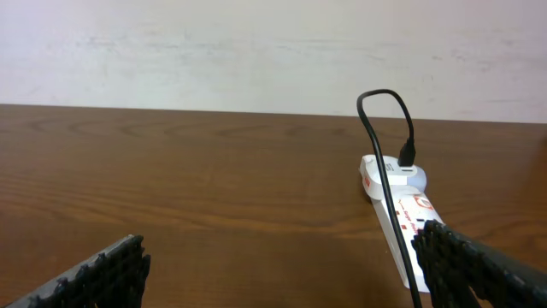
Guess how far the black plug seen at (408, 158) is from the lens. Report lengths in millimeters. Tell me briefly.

The black plug seen at (408, 158) has a depth from the camera of 336 millimeters.

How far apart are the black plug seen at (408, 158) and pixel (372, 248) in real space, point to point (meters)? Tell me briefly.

Measured point to point, the black plug seen at (408, 158) and pixel (372, 248) are 0.118 meters apart.

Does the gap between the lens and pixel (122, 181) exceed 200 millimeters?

yes

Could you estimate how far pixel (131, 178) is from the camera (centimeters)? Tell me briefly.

The camera sees pixel (131, 178) at a depth of 40.0 centimeters.

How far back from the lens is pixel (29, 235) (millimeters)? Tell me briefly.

Pixel (29, 235) lies at roughly 308 millimeters from the camera.

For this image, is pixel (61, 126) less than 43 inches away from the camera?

yes

